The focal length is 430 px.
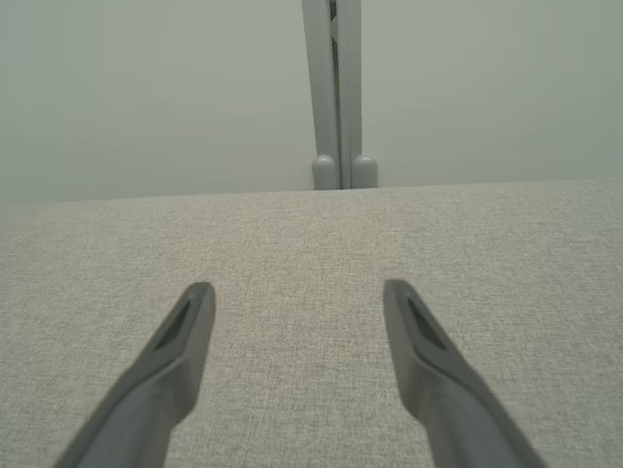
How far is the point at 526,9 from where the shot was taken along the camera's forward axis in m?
0.560

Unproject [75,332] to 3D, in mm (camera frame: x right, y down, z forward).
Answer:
(-142, 59, 243)

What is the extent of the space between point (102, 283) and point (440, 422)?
0.865ft

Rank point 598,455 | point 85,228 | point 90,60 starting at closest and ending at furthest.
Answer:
point 598,455
point 85,228
point 90,60

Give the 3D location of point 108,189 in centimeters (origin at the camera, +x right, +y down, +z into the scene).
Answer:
(-38.3, -8.5, 78.6)

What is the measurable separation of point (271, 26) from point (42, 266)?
1.496 feet

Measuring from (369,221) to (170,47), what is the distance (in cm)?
47.7

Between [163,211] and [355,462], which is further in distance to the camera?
[163,211]

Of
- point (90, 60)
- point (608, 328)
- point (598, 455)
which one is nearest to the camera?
point (598, 455)

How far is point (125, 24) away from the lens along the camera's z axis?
0.617 metres

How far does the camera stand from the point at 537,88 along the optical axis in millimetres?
612

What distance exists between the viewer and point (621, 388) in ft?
0.634

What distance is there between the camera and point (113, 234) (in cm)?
33.7

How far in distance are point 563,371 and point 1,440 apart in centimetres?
27.2

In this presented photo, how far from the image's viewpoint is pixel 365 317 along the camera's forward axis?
0.774 ft

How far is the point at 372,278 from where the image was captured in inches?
10.37

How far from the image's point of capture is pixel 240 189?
30.06 inches

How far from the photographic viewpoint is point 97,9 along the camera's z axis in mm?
609

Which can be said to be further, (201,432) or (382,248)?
(382,248)

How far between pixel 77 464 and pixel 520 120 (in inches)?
27.51

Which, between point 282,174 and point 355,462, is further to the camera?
point 282,174

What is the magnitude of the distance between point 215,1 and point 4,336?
51.9 cm

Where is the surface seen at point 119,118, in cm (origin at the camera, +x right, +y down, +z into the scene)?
(-32.2, -19.3, 70.5)
